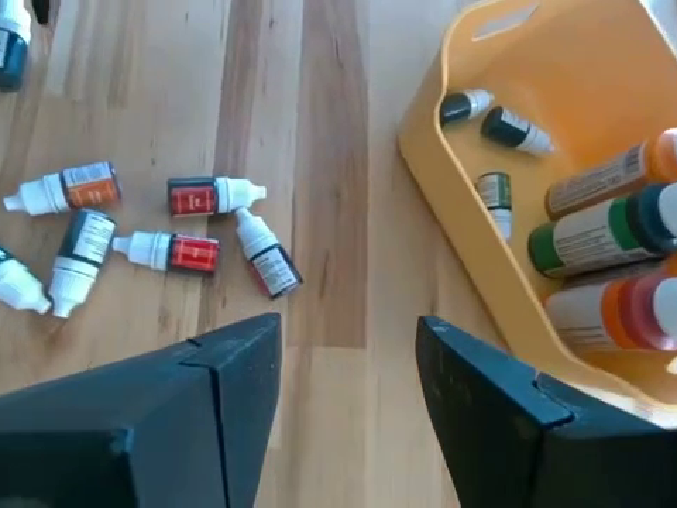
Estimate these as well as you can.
Estimate how far from the lens the yellow-orange tray at (443, 170) is.
A: 238mm B: 132mm C: 428mm D: 771mm
A
How far is it from the spot at pixel (237, 85) over to the yellow-orange tray at (443, 170)?
A: 123mm B: 62mm C: 484mm D: 244mm
A
the depth at the spot at pixel (340, 179)?
A: 262mm B: 62mm C: 30mm D: 127mm
A
Which lies at a shorter distance from the camera: the spot at pixel (428, 367) or the spot at pixel (339, 185)?
A: the spot at pixel (339, 185) B: the spot at pixel (428, 367)
B
Measure the straight-line distance from the spot at pixel (428, 367) to the spot at pixel (339, 185).
A: 101mm B: 176mm
B
Is the separation between the spot at pixel (237, 85) and the camera under 400mm?
A: No B: Yes
B
How much more remote from the camera is the spot at pixel (336, 333) than the spot at pixel (253, 435)?
A: 268mm B: 165mm
B
